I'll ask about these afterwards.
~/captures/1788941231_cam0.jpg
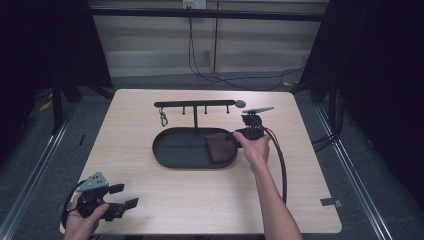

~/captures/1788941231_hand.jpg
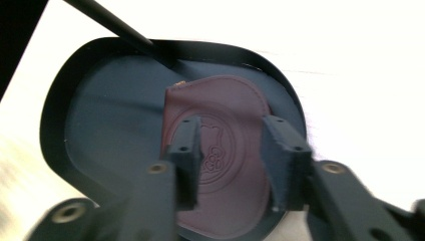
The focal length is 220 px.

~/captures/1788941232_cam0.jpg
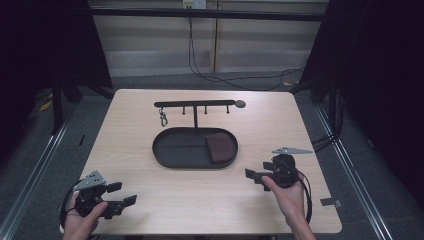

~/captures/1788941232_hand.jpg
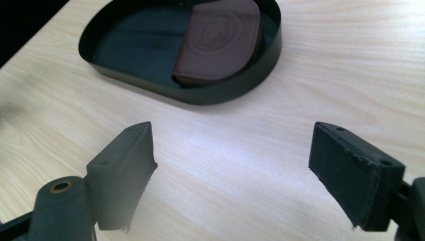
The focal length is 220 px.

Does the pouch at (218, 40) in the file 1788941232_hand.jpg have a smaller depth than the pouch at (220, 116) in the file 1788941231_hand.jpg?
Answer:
No.
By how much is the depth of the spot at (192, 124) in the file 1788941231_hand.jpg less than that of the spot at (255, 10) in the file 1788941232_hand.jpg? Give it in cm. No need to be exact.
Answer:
12
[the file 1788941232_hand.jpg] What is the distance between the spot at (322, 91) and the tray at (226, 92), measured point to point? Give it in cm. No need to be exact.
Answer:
9
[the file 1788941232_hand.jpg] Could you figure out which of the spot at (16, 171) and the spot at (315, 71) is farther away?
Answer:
spot at (16, 171)
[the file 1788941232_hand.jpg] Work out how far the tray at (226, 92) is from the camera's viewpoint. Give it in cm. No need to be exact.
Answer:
21
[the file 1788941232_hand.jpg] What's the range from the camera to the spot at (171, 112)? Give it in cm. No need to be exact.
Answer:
24
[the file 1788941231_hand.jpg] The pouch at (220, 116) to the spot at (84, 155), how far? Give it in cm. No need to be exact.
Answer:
19
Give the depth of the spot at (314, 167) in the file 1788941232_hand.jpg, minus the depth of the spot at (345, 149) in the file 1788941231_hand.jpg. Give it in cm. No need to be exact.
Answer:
-4
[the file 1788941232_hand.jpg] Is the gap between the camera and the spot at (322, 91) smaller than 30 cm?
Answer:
Yes.
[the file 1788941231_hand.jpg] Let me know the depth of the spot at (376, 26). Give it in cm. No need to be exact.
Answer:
15
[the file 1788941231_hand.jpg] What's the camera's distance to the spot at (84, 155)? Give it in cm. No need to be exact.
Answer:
25
